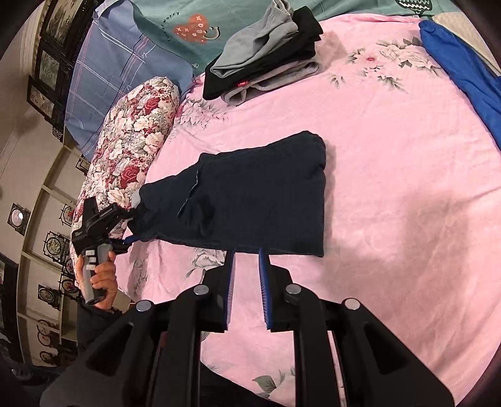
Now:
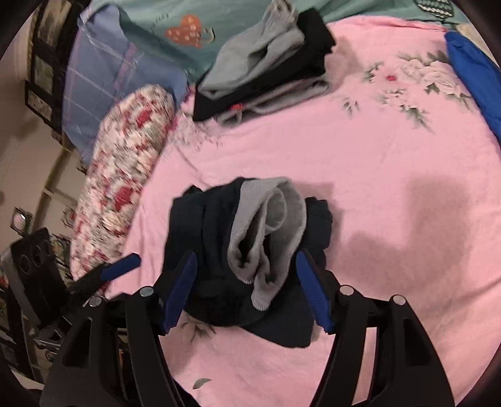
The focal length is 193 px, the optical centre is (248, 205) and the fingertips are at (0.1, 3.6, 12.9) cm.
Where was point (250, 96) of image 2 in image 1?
[254, 74]
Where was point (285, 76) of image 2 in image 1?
[283, 56]
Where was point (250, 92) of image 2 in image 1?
[255, 70]
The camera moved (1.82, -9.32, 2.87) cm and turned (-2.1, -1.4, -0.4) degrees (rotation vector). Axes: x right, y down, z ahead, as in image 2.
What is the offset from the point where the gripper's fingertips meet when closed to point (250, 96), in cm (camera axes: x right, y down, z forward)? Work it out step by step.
In image 1: (254, 74)
Lens distortion: too large to triangulate
Estimated depth ≈ 28.6 cm
Right of the camera ≈ 0.3 cm
Down from the camera ≈ -18.2 cm
From the fingertips = (right, down, depth) - fingertips = (0.3, -18.2, 28.6) - (0.1, 3.6, 12.9) = (0.2, -21.8, 15.7) cm
Is that point where the fingertips would close? no
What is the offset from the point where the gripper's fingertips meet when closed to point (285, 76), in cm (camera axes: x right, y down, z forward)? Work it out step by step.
In image 1: (283, 56)
Lens distortion: too large to triangulate
Estimated depth ≈ 23.6 cm
Right of the camera ≈ 5.5 cm
Down from the camera ≈ -19.1 cm
From the fingertips = (right, down, depth) - fingertips = (5.5, -19.1, 23.6) - (0.1, 3.6, 12.9) = (5.4, -22.7, 10.7) cm
Is that point where the fingertips would close? no
